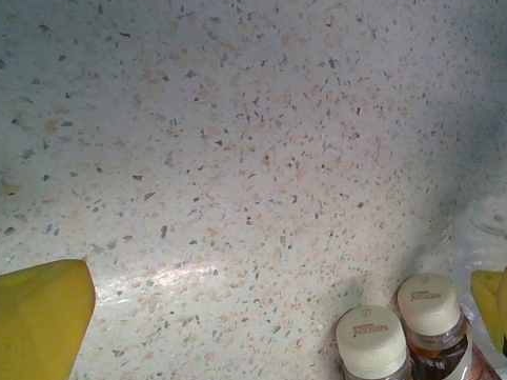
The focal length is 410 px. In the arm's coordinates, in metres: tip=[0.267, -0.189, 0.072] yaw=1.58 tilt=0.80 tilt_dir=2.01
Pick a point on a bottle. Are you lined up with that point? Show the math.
Bottle: at (370, 339)
Where the gripper would land if lowered vertically: (170, 213)
Offset right in the picture ≈ 0.083 m
Offset up in the picture ≈ -0.076 m
Picture right, in the arm's axes = (cos(yaw), sin(yaw)) = (cos(1.58), sin(1.58)) = (-0.009, 1.000)
Picture up, in the arm's axes = (-sin(yaw), cos(yaw)) = (-1.000, -0.009)
Move = offset right × picture right + offset up × picture up = 0.083 × (-0.009, 1.000) + (-0.076) × (-1.000, -0.009) = (0.075, 0.084) m
Goal = tip + move = (0.267, -0.189) + (0.075, 0.084) = (0.342, -0.105) m
Length of the move = √(0.075² + 0.084²) = 0.113 m
Lined up (within 0.02 m)? 0.113 ≥ 0.02, so no
